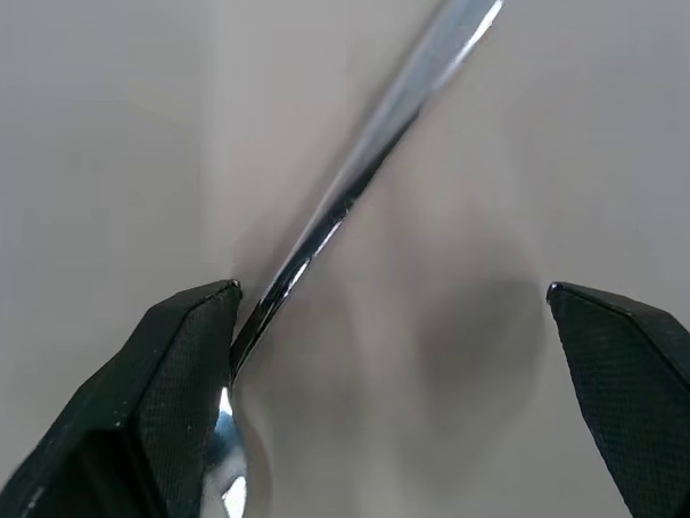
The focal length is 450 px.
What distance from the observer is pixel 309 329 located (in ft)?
0.336

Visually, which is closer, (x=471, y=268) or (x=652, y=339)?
(x=652, y=339)

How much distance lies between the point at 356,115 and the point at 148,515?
3.25 inches

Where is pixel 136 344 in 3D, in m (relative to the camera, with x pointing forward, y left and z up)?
(0.067, 0.031, -0.013)

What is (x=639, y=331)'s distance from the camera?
71 mm

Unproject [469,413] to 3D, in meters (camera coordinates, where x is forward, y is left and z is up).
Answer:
(0.104, -0.029, -0.036)

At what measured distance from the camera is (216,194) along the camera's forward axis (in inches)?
3.95

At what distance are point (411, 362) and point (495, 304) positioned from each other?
0.078ft

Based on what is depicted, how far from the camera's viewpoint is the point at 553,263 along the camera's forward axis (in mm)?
104

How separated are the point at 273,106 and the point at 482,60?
47 millimetres

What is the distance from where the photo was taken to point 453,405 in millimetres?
104

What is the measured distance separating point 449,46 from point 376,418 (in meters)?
0.085

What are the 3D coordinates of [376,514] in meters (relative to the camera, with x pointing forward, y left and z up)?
(0.104, -0.007, -0.060)

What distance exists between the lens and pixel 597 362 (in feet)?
0.267

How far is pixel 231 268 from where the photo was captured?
101mm

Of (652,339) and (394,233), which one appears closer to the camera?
(652,339)

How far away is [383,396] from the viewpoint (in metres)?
0.104

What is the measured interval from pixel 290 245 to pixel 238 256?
1.2 centimetres

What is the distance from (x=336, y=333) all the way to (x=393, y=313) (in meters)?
0.014

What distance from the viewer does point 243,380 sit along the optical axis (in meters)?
0.101
